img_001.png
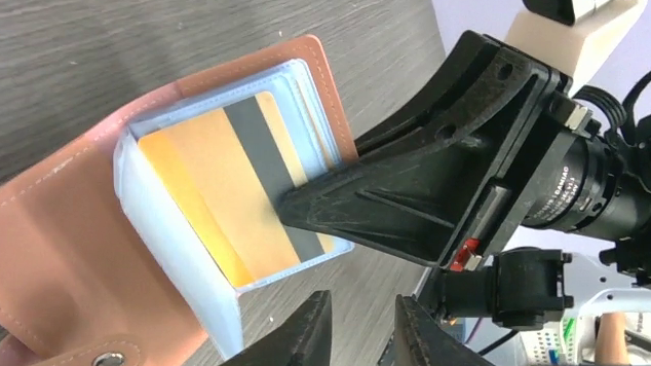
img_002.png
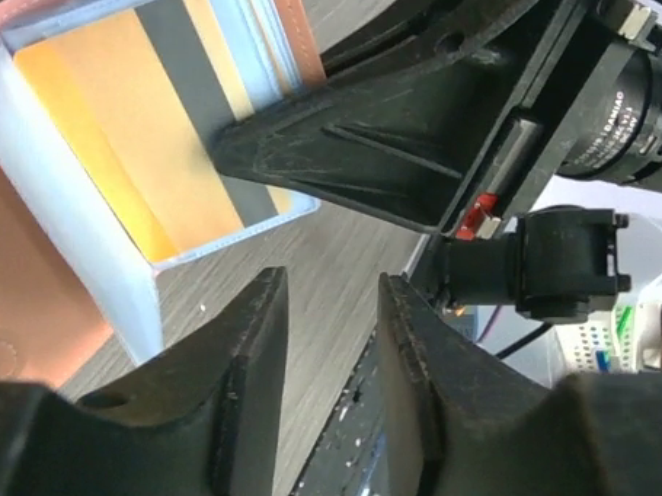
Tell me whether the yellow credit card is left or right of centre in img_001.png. Left
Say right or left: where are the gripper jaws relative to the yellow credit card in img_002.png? Right
